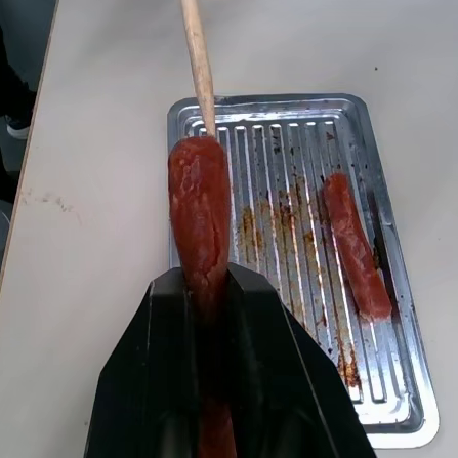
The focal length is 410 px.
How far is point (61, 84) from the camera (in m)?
0.332
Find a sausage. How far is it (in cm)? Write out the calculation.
Pixel: (371, 298)
Edge pixels: (329, 178), (379, 319)
Size in the image = √((379 - 329)² + (319 - 178)²) = 150 px
Physical size ≈ 9.2 cm
Depth = focal length × physical size / size in the image = 410 × 9.2 / 150 = 25.1 cm
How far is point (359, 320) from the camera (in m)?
0.241
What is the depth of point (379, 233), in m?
0.255
